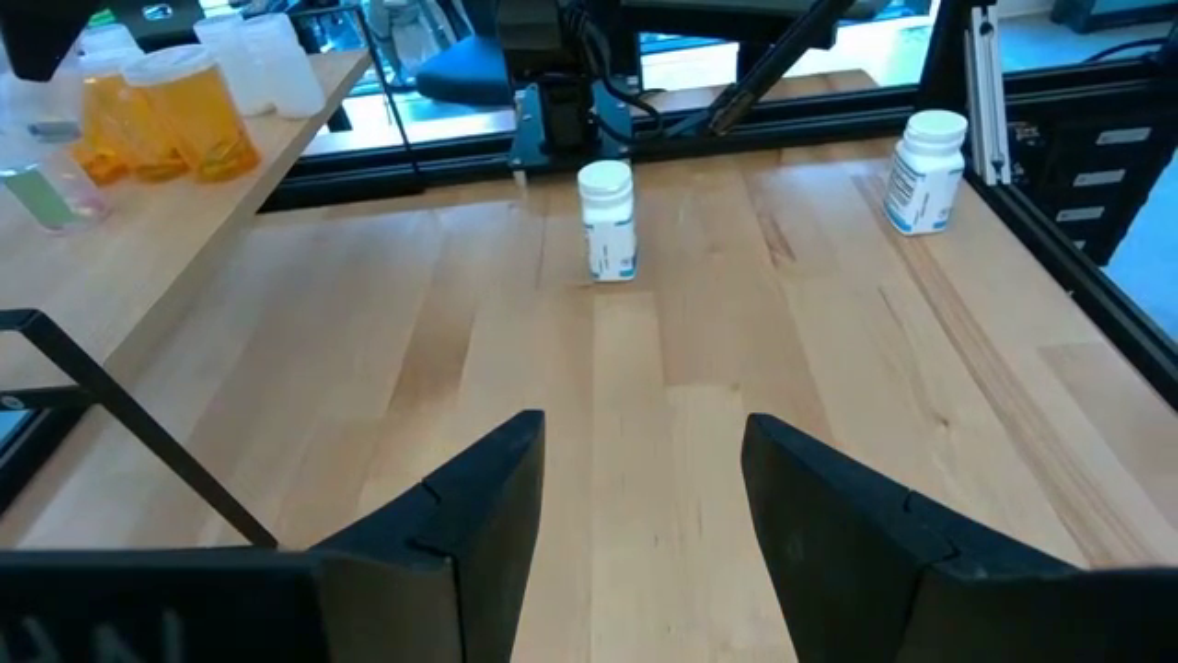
The arm nudges the white cap near <173, 63> directly toward the bottle near <926, 162>. In which image direction does the white cap near <173, 63> move, left or right?
=> Right
Which half of the photo, left or right, would you crop off to get rid of the white cap near <173, 63>?
=> Left
